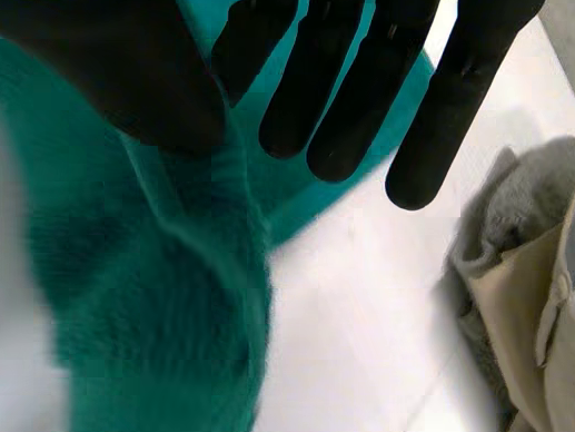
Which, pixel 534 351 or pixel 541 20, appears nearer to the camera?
pixel 534 351

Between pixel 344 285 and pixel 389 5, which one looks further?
pixel 344 285

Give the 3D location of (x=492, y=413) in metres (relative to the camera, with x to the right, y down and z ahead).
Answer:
(0.132, 0.128, 0.290)

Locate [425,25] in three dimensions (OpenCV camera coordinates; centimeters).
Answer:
(3.9, -5.4, 12.2)

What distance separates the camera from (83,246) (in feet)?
0.512

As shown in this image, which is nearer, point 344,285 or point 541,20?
point 344,285

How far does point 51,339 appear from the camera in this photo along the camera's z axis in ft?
0.482

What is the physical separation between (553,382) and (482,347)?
0.066 meters

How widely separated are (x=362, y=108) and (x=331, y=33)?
2.4 centimetres

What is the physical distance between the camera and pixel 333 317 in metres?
0.225

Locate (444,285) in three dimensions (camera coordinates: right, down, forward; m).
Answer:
(0.102, 0.045, 0.289)

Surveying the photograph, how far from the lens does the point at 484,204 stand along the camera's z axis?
344 millimetres

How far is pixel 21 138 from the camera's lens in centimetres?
15.4

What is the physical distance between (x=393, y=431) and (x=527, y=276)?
11.3 cm

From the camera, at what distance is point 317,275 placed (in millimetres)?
225

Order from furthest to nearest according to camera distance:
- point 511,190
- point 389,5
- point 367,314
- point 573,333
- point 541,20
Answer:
point 541,20, point 511,190, point 367,314, point 573,333, point 389,5

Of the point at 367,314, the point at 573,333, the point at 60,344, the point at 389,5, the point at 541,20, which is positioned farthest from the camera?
the point at 541,20

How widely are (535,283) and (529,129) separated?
0.827 ft

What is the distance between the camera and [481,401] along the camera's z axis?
0.936 feet

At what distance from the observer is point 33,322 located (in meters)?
0.146

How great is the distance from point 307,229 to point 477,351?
0.500 feet

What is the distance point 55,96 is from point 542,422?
0.967 ft

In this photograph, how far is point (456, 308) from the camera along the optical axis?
291 millimetres
